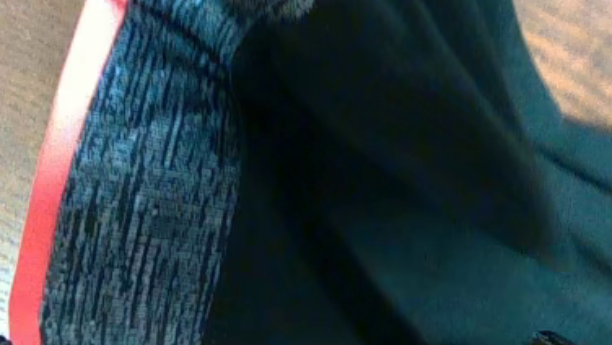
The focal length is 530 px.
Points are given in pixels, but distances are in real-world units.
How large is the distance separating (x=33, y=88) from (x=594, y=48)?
222 mm

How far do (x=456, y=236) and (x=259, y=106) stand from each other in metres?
0.09

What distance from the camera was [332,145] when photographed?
0.623 ft

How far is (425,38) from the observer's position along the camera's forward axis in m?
0.19

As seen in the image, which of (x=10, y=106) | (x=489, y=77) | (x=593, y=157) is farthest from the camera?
(x=593, y=157)

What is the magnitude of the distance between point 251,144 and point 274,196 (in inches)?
0.79

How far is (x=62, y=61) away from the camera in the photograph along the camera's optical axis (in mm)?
176

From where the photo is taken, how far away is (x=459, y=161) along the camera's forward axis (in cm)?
19.5

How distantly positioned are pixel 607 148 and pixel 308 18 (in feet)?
0.46

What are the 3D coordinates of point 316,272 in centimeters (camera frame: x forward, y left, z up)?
(18.8, -0.3, -3.5)

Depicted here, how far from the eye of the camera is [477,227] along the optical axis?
0.664 feet

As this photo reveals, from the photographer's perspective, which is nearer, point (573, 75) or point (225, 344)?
point (225, 344)

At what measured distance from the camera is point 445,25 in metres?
0.20

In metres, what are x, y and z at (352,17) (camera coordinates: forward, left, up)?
(0.176, -0.015, 0.051)

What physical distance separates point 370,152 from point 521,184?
0.191 ft

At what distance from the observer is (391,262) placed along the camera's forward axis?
0.635ft

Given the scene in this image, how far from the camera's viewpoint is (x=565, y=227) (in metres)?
0.22

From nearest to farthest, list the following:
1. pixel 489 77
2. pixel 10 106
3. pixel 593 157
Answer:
pixel 10 106 → pixel 489 77 → pixel 593 157

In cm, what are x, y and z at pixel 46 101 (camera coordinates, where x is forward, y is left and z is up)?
(17.4, 8.8, 2.4)

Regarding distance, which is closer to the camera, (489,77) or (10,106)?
(10,106)

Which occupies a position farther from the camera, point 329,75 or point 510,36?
point 510,36

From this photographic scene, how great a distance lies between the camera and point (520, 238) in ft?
0.67

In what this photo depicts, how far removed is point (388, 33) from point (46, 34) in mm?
117
